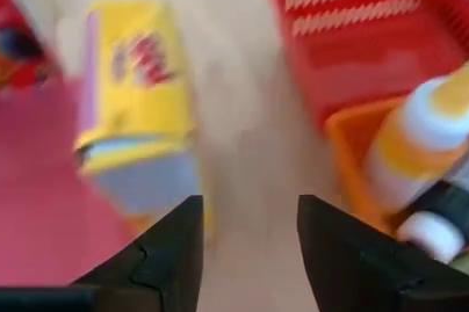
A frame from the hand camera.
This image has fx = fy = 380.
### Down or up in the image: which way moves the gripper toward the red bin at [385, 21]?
up

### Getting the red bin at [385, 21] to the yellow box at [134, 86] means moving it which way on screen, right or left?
left

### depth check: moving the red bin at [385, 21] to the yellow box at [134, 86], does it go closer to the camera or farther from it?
closer

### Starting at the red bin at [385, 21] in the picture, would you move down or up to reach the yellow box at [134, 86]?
down

